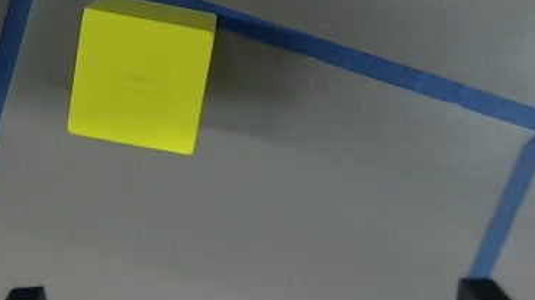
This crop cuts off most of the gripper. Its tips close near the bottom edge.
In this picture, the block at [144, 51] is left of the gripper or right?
Left
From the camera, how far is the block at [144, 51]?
23.8 cm
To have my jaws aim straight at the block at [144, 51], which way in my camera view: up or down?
Up
